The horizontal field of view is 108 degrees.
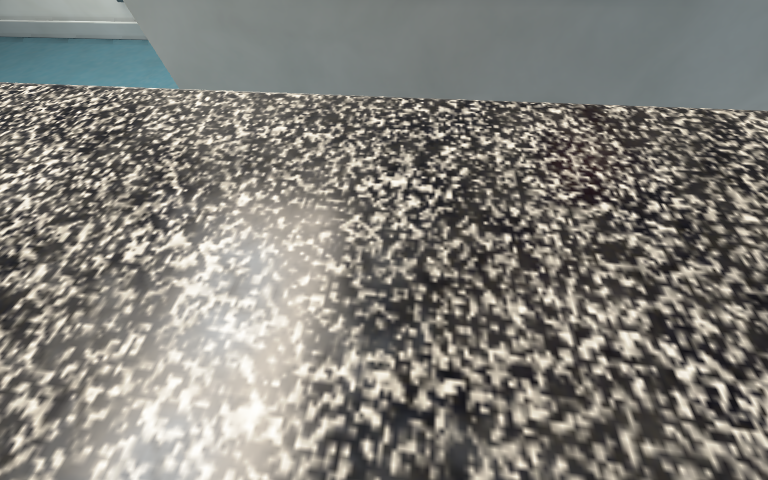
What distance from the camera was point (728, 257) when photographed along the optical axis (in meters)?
0.204

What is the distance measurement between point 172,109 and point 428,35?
923mm

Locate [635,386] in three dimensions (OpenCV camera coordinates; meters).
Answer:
(0.144, 0.084, 0.161)

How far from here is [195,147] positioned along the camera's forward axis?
28.8cm

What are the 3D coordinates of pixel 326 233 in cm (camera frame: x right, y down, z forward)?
(-4.6, -0.5, 22.5)

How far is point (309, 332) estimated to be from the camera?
0.183m

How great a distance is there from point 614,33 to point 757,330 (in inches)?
44.51

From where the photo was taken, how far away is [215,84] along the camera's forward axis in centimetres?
119.3

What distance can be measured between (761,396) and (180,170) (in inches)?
17.61

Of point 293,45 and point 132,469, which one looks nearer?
point 132,469

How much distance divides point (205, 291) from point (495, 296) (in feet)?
0.667

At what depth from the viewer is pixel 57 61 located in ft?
6.850

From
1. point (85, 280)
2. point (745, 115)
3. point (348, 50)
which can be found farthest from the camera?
point (348, 50)

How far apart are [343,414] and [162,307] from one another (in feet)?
0.475

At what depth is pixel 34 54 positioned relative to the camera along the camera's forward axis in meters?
2.162

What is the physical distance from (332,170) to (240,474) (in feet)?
0.728

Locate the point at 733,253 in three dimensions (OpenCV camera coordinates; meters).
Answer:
(0.255, 0.010, 0.206)

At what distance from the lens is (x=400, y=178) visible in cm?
25.6

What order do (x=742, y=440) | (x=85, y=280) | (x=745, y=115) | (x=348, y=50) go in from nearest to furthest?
(x=742, y=440) < (x=85, y=280) < (x=745, y=115) < (x=348, y=50)

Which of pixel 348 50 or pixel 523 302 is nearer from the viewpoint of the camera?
pixel 523 302

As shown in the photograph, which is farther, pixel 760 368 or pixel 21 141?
pixel 21 141

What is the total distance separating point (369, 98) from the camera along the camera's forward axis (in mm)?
328

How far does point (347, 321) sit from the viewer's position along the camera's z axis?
0.610 ft
